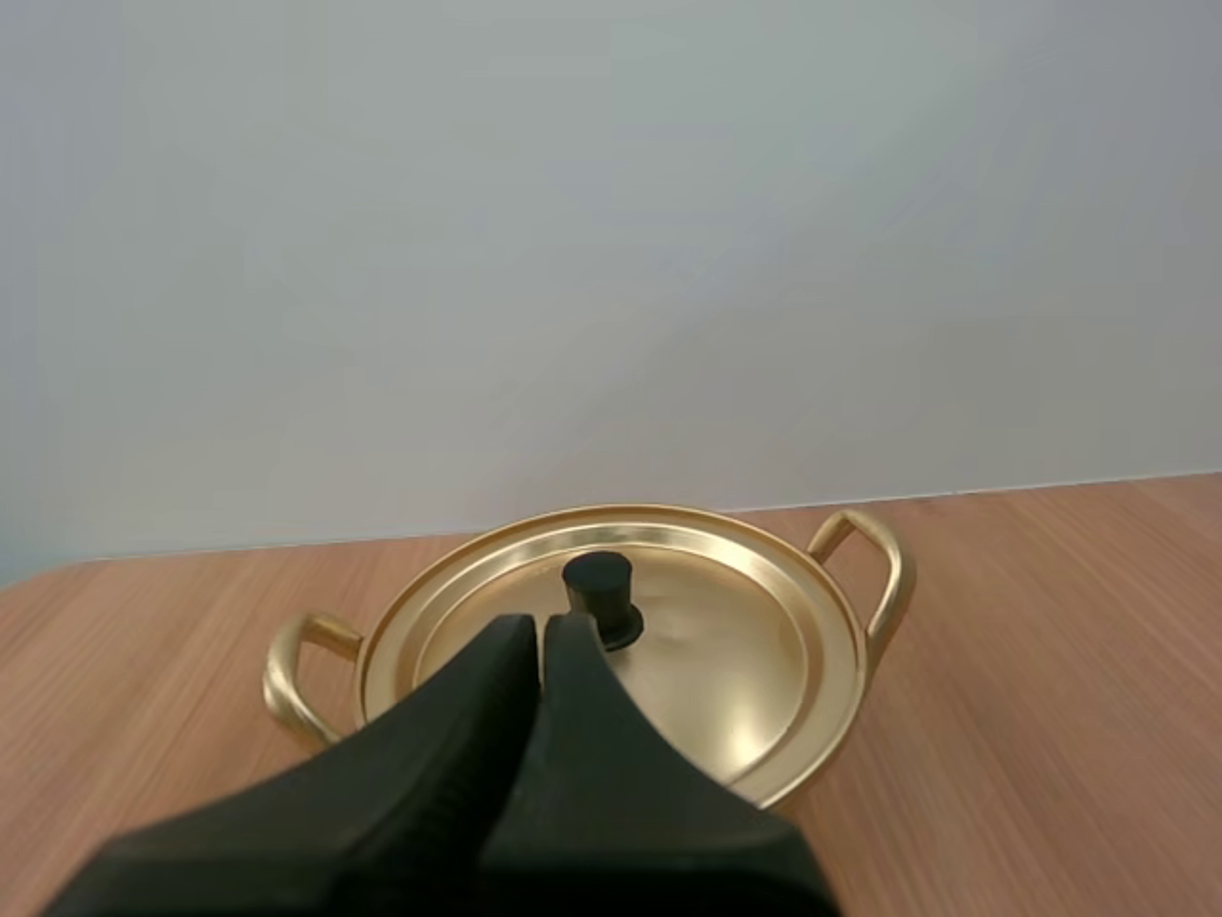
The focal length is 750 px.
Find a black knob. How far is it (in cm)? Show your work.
Location: (598, 593)
Opposite edges: (593, 553), (613, 650)
Apparent size = √((613 - 593)² + (650 - 553)²) = 99 px
True size ≈ 3.3 cm
Distance from the camera = focal length × true size / apparent size = 750 × 3.3 / 99 = 25.0 cm
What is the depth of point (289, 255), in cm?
36.8
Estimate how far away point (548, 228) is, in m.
0.370
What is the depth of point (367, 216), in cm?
36.2
